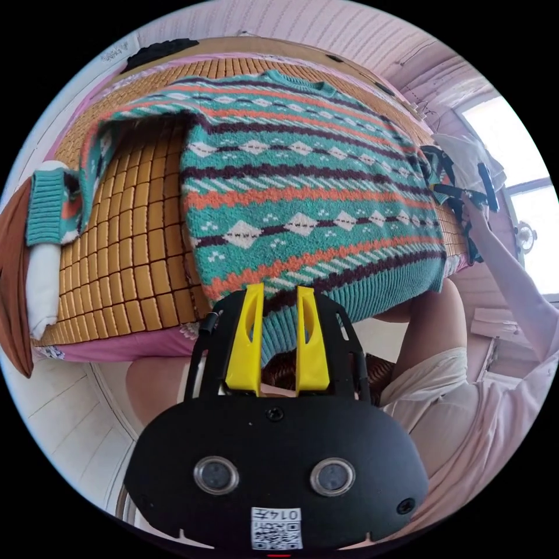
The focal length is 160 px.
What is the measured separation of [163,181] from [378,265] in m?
0.323

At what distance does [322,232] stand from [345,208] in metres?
0.063

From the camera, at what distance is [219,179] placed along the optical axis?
16.2 cm

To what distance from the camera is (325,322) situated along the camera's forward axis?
0.089m

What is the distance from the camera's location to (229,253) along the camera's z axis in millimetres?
165

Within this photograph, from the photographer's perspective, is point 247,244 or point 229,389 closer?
point 229,389

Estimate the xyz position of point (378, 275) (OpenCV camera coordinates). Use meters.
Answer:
(0.146, -0.015, 0.224)

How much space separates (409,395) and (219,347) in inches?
14.94

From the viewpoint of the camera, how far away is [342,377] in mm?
63

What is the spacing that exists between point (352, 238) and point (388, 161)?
259 millimetres

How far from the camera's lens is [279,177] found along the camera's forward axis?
0.185m

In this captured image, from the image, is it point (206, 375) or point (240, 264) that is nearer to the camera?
point (206, 375)

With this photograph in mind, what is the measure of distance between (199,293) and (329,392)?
0.162 m

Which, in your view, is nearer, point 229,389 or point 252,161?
point 229,389

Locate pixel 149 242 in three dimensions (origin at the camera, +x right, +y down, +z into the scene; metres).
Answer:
(-0.156, -0.050, 0.153)

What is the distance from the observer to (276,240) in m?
0.181

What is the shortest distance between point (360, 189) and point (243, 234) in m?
0.202

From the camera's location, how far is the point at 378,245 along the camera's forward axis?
0.739ft

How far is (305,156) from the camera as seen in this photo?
196 mm

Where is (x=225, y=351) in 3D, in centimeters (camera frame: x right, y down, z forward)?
(-2.7, 3.1, 7.1)

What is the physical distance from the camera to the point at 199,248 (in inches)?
5.90
